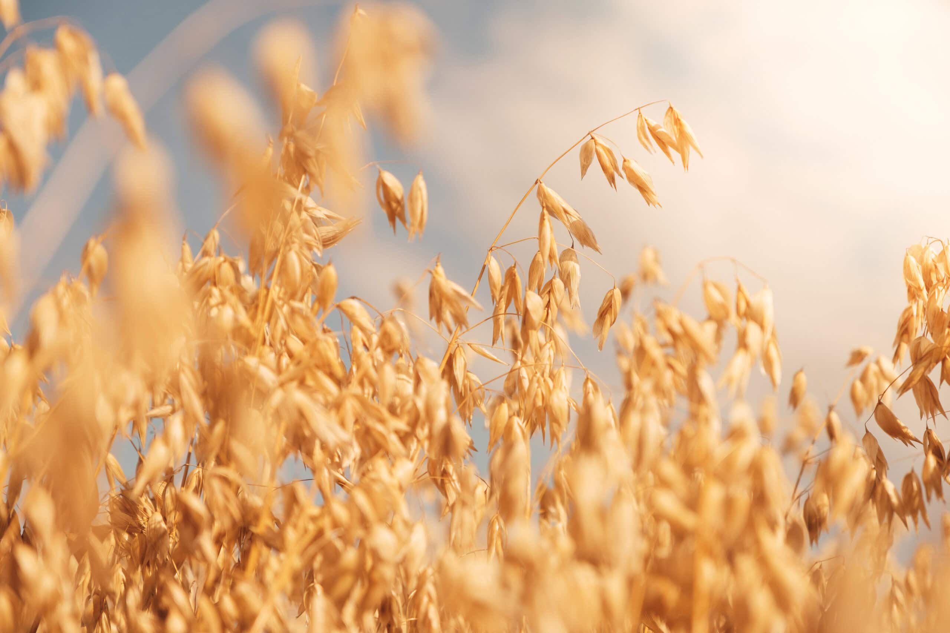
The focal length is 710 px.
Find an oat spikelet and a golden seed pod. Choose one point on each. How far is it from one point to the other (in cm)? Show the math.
Oat spikelet: at (82, 63), depth ≈ 20.5 cm
Golden seed pod: at (94, 262), depth ≈ 23.0 cm
Difference in the image plane ≈ 5.6 cm
Depth difference = 23.0 - 20.5 = 2.5 cm
Distance = √(difference in the image plane² + depth difference²) = √(5.6² + 2.5²) = 6.1 cm
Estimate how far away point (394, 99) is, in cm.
20.0
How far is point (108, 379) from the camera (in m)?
0.191
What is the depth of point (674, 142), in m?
0.308
